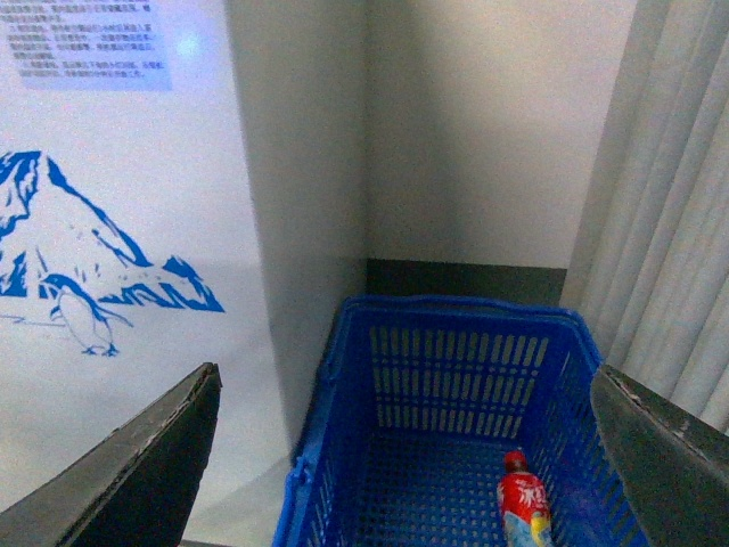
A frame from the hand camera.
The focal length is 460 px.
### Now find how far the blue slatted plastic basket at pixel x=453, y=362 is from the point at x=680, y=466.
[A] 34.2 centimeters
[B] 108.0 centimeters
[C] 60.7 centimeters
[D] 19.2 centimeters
C

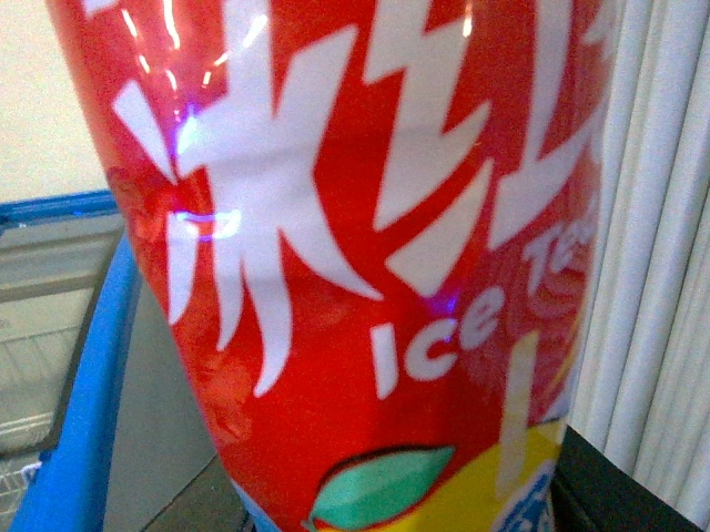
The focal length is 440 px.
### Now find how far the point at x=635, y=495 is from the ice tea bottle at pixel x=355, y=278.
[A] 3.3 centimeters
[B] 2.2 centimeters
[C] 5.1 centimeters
C

